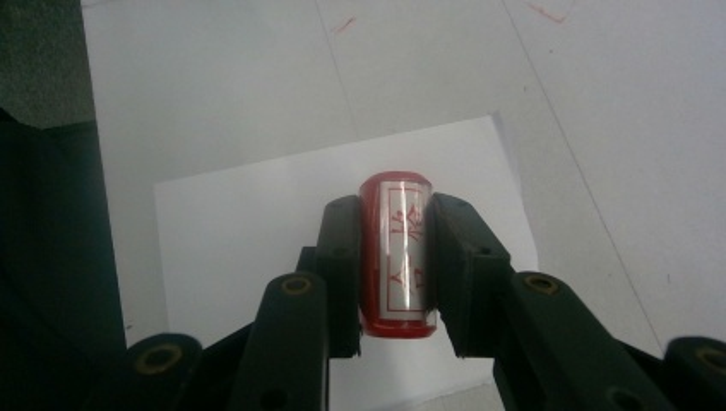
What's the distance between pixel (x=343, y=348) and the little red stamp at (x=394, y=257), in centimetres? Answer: Just about 2.4 centimetres.
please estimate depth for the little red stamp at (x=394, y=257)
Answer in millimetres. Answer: 89 millimetres, roughly.
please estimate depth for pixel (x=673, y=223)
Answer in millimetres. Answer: I'd estimate 161 millimetres.
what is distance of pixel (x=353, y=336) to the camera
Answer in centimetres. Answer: It's 7.7 centimetres away.
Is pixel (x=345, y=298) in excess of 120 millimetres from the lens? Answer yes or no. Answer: no
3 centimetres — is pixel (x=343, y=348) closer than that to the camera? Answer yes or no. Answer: no
